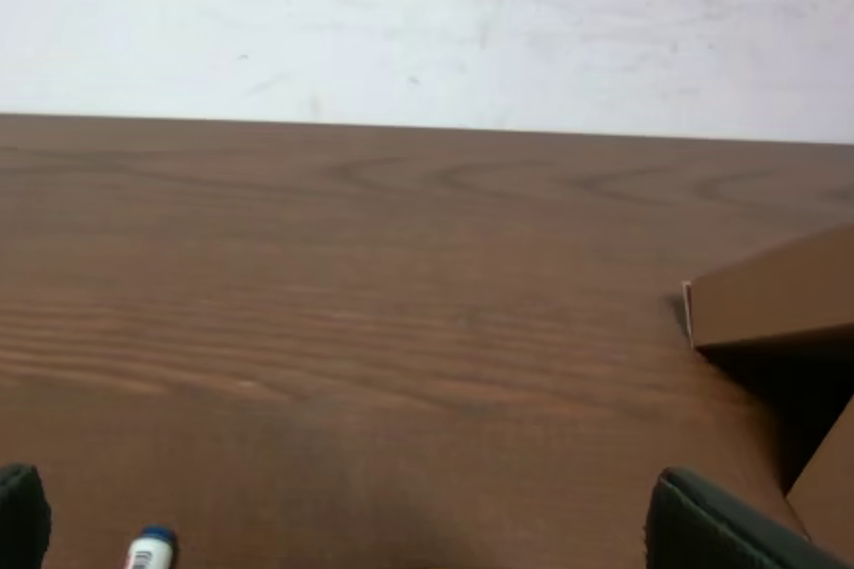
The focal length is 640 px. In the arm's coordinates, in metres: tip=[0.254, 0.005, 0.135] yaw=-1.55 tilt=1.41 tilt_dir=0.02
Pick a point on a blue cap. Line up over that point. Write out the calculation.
Blue cap: at (156, 534)
Where the gripper would land: below the picture
Offset right in the picture: about -0.065 m
Offset up in the picture: about 0.080 m
Picture right, in the arm's axes = (cos(yaw), sin(yaw)) = (cos(-1.55), sin(-1.55)) = (0.021, -1.000)
Picture up, in the arm's axes = (-sin(yaw), cos(yaw)) = (1.000, 0.021)
Move = offset right * picture right + offset up * picture up = -0.065 * (0.021, -1.000) + 0.080 * (1.000, 0.021) = (0.079, 0.067) m
Target = tip + move = (0.254, 0.005) + (0.079, 0.067) = (0.333, 0.072) m
Distance to move = sqrt(0.079^2 + 0.067^2) = 0.104 m
Lined up to begin with (within 0.02 m)? 0.104 >= 0.02, so no
